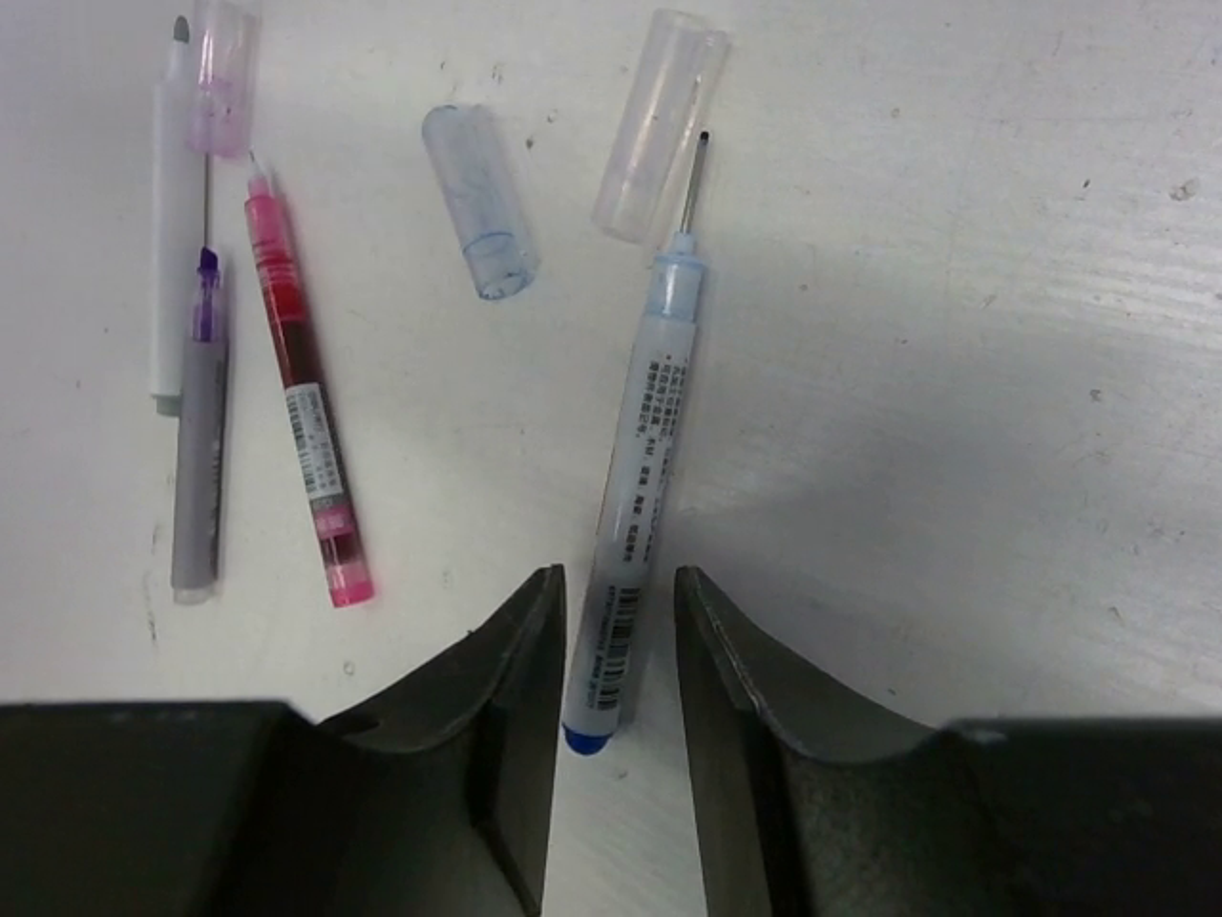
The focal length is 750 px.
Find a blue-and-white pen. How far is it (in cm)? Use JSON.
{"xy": [634, 495], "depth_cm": 14.6}
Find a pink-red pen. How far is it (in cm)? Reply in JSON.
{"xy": [350, 583], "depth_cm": 19.2}
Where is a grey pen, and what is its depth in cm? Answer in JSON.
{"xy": [205, 358], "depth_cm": 21.2}
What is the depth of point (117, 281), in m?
0.24
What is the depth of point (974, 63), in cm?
11.8
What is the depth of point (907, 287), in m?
0.13
